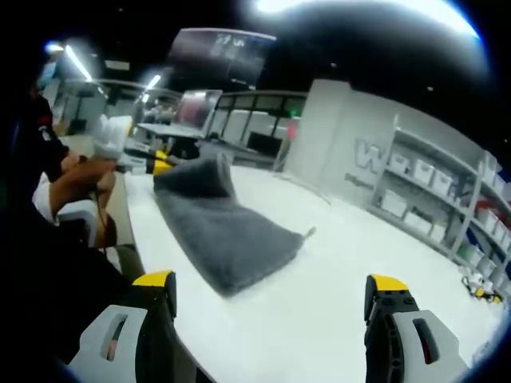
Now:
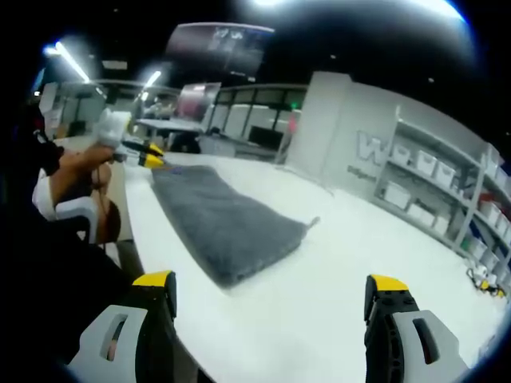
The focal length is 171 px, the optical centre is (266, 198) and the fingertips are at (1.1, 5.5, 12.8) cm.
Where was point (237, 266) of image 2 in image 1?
[237, 276]
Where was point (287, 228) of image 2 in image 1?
[284, 239]
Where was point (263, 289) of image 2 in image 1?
[262, 299]
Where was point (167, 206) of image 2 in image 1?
[168, 215]
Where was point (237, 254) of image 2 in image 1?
[237, 265]
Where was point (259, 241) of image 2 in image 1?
[258, 251]
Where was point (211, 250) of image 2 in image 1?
[212, 261]
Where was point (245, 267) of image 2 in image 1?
[245, 278]
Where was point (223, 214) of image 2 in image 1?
[224, 224]
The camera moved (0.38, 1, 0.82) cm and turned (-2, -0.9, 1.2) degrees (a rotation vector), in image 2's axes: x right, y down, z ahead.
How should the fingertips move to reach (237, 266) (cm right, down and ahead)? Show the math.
Match in image 1: (237, 276)
Lens distortion: small
With the camera's turn undone = (237, 276) rotated by (2, 0.9, -1.2) degrees = (242, 269)
Disparity in x = 242 - 237 = 5 px, too small to triangulate
Depth by eye: about 16.9 cm
Right of the camera: about -3.1 cm
Down from the camera: about 7.2 cm
From the fingertips = (right, down, depth) - fingertips = (-3.1, 7.2, 16.9) - (1.1, 5.5, 12.8) = (-4.2, 1.7, 4.1) cm
Is that point where the fingertips would close? no
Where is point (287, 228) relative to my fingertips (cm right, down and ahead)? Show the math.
Match in image 1: (284, 239)
Lens distortion: small
With the camera's turn undone = (284, 239) rotated by (2, 0.9, -1.2) degrees = (287, 232)
Disparity in y = 232 - 228 = 4 px, too small to triangulate
Depth by eye: about 26.7 cm
Right of the camera = (x - centre x) * depth / focal length = (287 - 266) * 26.7 / 171 = 3.3 cm
Down from the camera = (y - centre y) * depth / focal length = (228 - 198) * 26.7 / 171 = 4.7 cm
From the fingertips = (right, down, depth) - fingertips = (3.3, 4.7, 26.7) - (1.1, 5.5, 12.8) = (2.2, -0.8, 13.9) cm
Is that point where the fingertips would close? no
